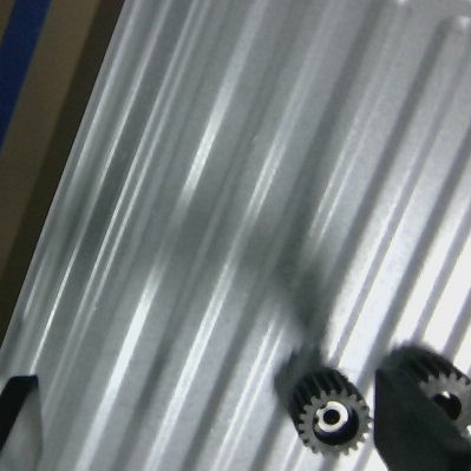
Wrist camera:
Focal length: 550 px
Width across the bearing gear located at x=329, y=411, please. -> about 2.1 centimeters
